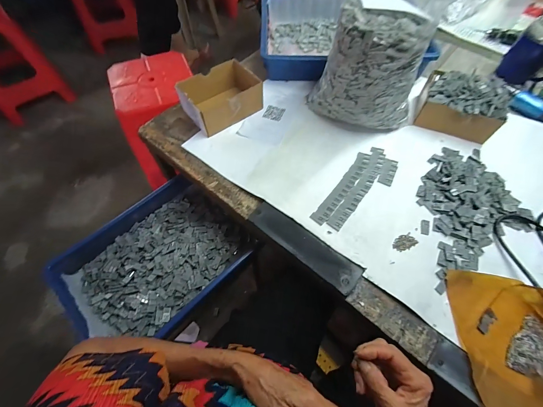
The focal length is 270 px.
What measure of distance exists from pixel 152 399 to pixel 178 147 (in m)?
0.476

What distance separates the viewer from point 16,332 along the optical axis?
1.122 m

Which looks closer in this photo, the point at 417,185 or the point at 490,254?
the point at 490,254

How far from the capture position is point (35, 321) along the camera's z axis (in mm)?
1139

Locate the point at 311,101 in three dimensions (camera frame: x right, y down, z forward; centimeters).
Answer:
(9.7, -24.4, 64.0)

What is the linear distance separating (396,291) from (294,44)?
2.327ft

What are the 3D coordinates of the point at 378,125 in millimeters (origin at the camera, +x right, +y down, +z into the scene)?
(236, -174, 591)

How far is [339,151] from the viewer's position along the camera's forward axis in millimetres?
593

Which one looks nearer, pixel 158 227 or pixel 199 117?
pixel 199 117

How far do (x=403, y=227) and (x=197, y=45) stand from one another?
2032 mm

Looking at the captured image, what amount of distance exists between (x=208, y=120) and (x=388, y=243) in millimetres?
437

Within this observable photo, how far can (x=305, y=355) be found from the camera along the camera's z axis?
21.03 inches

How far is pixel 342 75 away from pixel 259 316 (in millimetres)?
510

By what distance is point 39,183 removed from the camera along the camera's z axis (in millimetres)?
1530

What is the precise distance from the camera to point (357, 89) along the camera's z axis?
51.5 centimetres

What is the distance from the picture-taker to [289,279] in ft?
1.871

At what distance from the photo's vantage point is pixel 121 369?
25.5cm

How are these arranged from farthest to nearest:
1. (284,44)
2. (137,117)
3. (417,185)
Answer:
(137,117)
(284,44)
(417,185)

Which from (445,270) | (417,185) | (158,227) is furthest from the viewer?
(158,227)

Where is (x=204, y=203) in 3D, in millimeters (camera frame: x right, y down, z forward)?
(-174, 0, 692)

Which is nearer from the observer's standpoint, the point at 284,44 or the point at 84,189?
the point at 284,44

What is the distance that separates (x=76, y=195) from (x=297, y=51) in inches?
49.38

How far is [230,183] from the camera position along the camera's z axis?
54.1 cm
